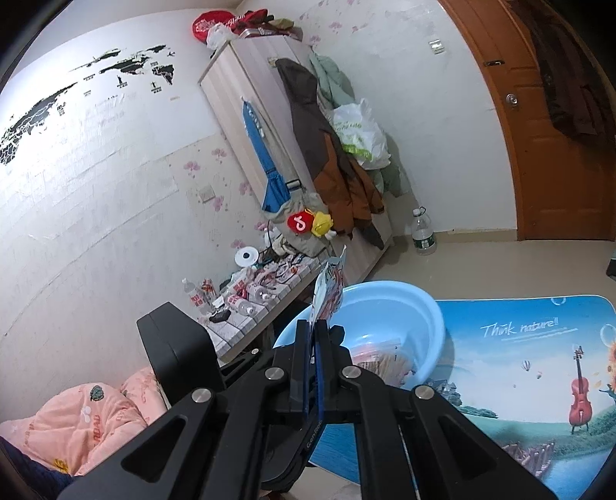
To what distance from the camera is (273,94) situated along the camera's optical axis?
95.9cm

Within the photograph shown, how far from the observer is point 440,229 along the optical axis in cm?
153.3

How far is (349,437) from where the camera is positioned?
0.260m

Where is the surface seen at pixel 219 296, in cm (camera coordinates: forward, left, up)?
(124.8, 50.4, -18.5)

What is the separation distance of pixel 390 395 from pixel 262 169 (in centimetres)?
120.6

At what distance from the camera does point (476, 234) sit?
133.7 cm

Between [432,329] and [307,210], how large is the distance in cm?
90.6

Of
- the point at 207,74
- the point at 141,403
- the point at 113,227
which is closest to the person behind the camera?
the point at 141,403

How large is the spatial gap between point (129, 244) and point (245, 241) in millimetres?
695

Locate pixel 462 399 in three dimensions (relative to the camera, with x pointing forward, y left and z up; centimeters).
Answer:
(23.0, -21.1, -18.7)

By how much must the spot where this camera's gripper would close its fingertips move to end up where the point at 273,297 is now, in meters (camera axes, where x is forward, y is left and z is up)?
(0.888, 0.158, -0.114)

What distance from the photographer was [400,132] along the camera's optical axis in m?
1.296

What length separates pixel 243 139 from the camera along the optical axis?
117.5 centimetres

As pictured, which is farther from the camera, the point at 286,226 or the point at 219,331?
the point at 286,226

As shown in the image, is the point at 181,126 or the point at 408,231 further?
the point at 408,231

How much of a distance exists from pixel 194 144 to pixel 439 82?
1.504m

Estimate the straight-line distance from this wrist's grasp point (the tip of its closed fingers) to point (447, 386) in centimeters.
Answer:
27.8

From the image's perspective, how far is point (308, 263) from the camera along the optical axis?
46.02 inches

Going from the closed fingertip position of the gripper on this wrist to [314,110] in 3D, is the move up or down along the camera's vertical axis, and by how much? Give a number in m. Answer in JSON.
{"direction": "up", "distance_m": 0.779}

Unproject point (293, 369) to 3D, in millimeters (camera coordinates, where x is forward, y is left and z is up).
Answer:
(85, 6, -42)

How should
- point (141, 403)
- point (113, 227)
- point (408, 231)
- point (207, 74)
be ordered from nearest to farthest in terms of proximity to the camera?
point (141, 403) → point (113, 227) → point (207, 74) → point (408, 231)

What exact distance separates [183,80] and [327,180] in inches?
46.41

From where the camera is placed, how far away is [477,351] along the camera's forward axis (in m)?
0.281

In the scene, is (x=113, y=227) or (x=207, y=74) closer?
(x=113, y=227)

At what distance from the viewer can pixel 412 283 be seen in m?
1.358

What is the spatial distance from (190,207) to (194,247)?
0.222 metres

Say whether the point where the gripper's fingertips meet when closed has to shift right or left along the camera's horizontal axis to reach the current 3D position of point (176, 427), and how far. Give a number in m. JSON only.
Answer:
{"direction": "left", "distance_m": 0.043}
